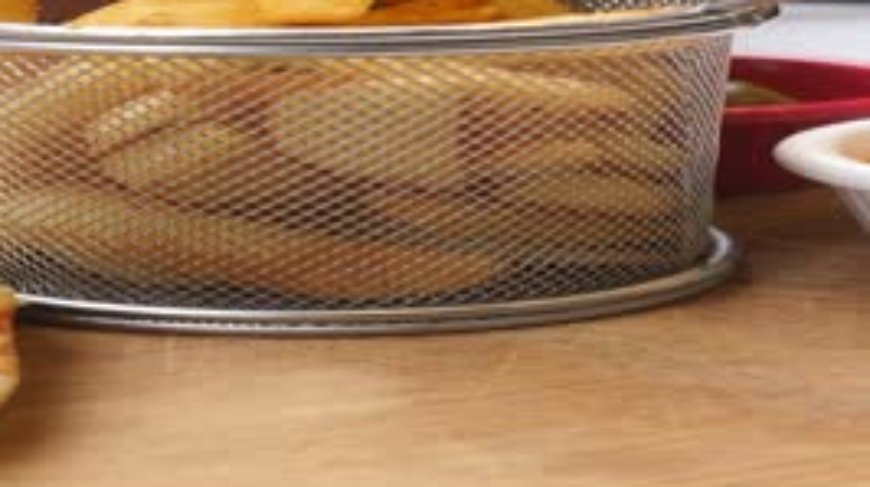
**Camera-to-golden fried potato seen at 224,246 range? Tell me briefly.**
It's 21.0 inches away.

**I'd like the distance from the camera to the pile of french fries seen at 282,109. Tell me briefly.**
It's about 20.8 inches away.

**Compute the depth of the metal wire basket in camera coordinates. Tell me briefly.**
20.8 inches, roughly.

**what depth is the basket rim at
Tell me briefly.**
20.4 inches.

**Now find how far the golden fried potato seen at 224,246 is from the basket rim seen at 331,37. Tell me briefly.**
Around 1.4 inches.

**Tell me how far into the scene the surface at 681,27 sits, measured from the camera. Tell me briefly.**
Roughly 21.4 inches.

